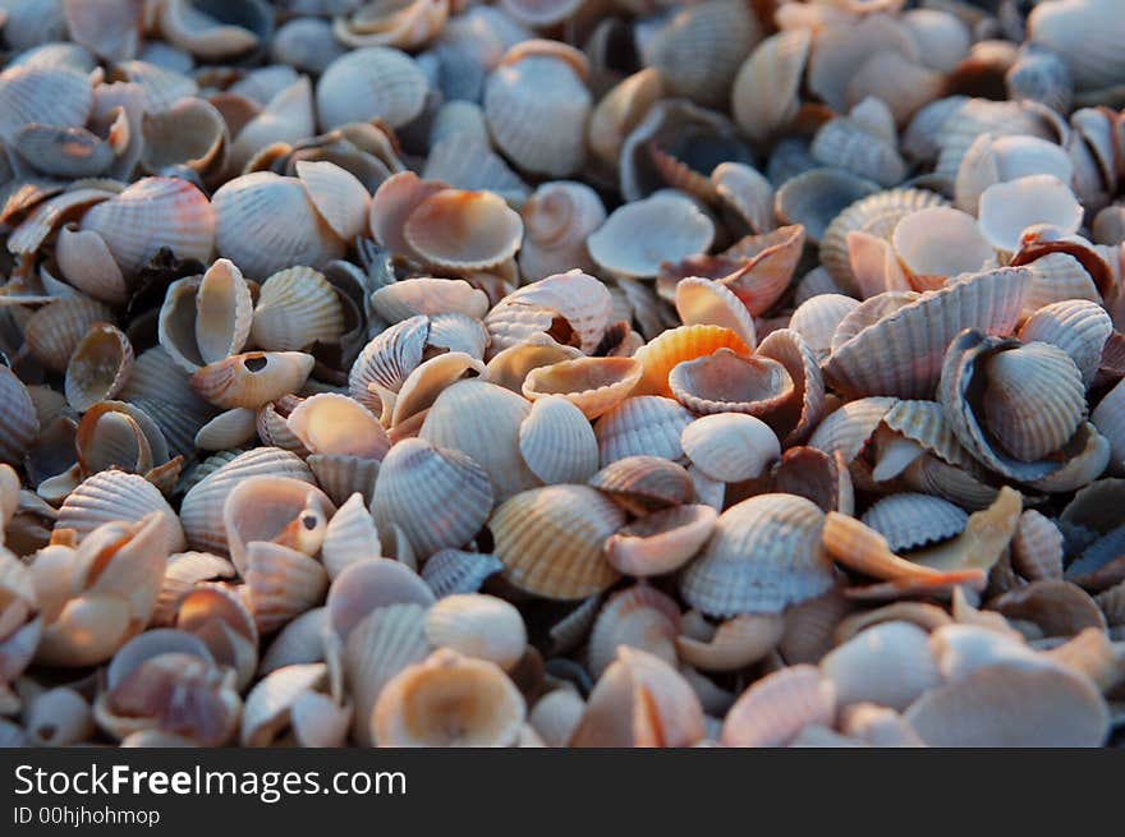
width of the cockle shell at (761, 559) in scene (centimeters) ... 2.1
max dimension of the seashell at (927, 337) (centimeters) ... 3.3
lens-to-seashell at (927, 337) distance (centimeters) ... 29.8
